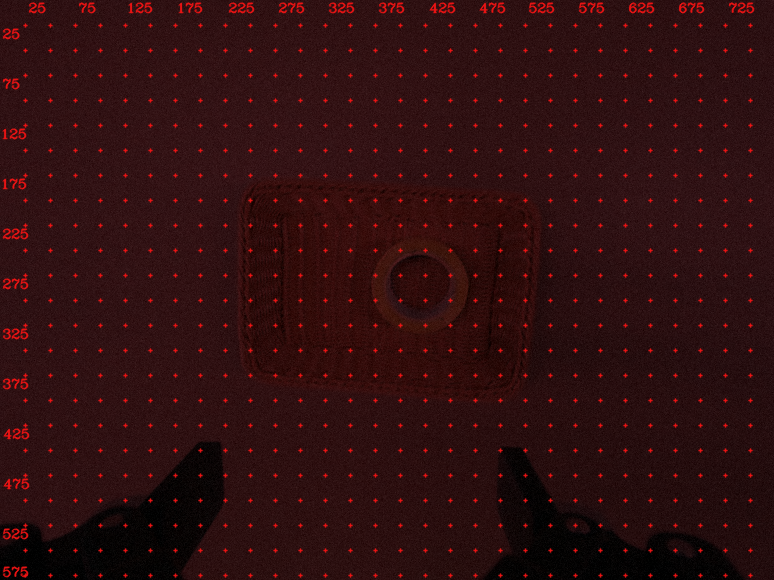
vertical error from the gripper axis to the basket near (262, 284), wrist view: up by 3.9 centimeters
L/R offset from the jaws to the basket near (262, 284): left by 15.0 centimeters
